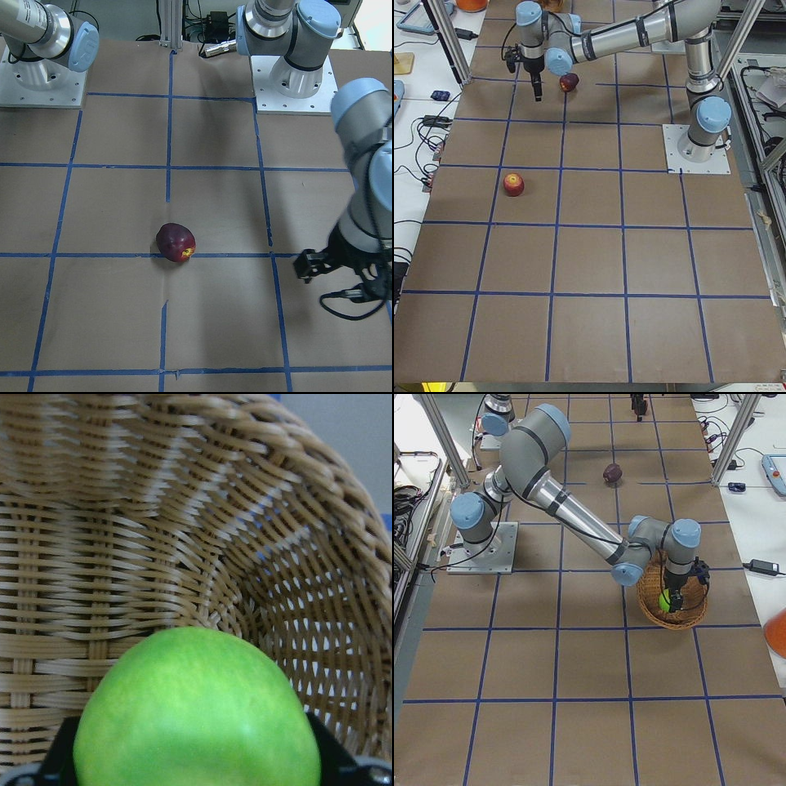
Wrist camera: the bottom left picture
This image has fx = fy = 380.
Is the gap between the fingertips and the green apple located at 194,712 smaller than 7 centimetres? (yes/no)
Yes
